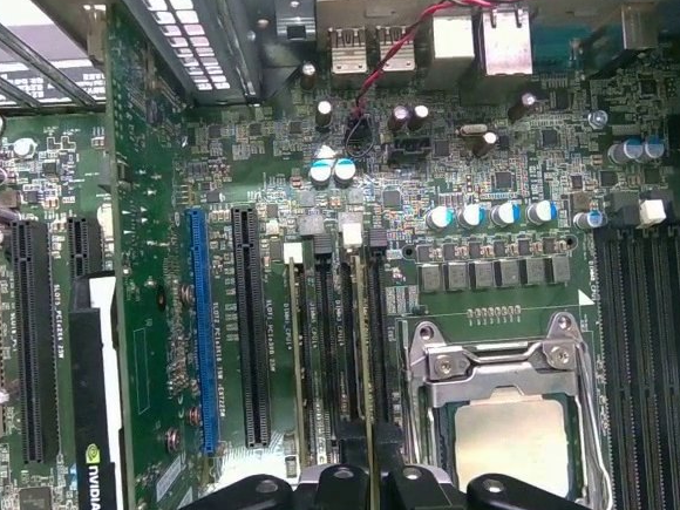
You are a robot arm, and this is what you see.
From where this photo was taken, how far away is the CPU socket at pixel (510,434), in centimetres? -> approximately 17.6 cm
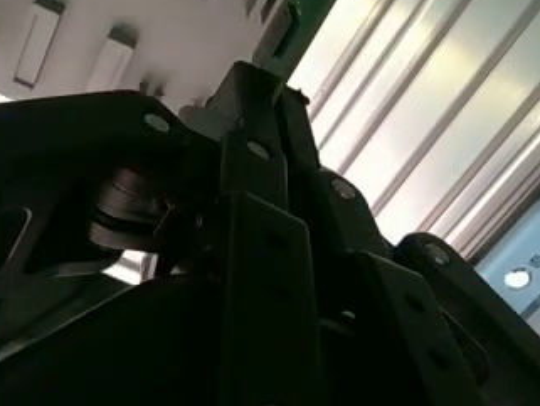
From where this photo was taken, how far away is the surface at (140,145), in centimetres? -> approximately 10.8 cm
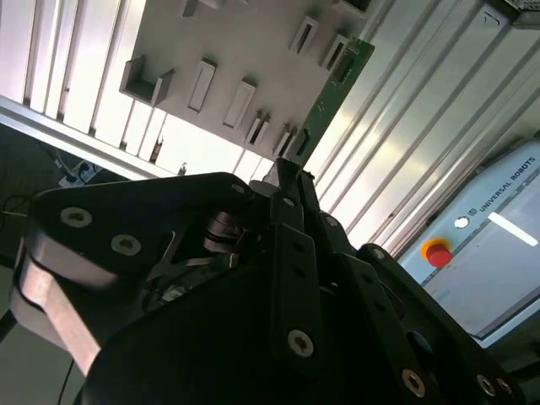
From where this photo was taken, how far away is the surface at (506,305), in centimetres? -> approximately 49.3 cm
